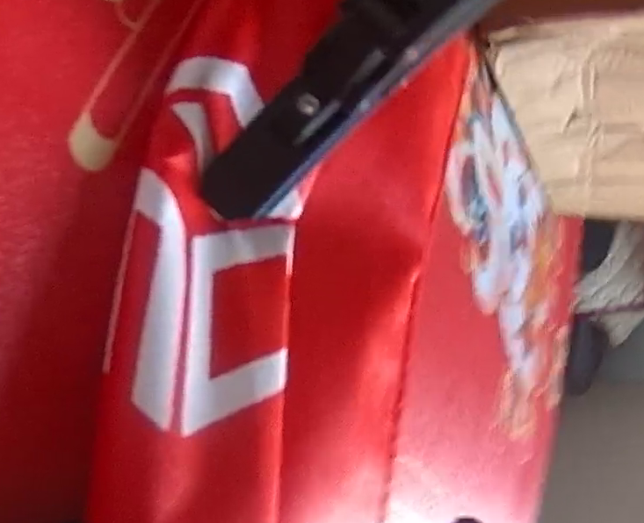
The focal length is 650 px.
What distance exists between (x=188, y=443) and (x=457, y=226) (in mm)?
220

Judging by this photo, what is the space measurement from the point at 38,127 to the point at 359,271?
0.371ft

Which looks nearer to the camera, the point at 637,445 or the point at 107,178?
the point at 107,178

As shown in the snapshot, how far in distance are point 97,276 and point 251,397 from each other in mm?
46

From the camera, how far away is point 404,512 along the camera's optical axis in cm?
27.6

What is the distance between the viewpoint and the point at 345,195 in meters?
0.21

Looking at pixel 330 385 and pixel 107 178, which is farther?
pixel 330 385

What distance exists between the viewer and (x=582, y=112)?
1.507 ft

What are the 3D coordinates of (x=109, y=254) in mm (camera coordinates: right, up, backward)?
(-50, 2, -149)

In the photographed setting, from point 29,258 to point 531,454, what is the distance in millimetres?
420

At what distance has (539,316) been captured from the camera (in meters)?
0.46

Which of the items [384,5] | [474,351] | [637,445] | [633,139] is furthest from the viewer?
[637,445]

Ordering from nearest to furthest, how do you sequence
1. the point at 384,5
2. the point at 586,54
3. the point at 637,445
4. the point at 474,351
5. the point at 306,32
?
the point at 384,5 < the point at 306,32 < the point at 474,351 < the point at 586,54 < the point at 637,445

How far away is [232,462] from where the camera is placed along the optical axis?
144 mm

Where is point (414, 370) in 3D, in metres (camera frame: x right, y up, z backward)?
(0.041, -0.047, -0.282)

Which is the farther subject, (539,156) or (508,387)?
(539,156)

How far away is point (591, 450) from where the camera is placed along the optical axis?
1.36m

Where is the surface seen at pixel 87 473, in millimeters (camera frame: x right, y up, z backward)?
(-55, -49, -140)

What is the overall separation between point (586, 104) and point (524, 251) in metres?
0.13

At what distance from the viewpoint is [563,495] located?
4.412ft

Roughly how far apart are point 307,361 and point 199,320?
0.178 feet

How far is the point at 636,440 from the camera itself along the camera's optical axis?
132.9 cm

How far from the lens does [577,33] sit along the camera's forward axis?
38.8 centimetres
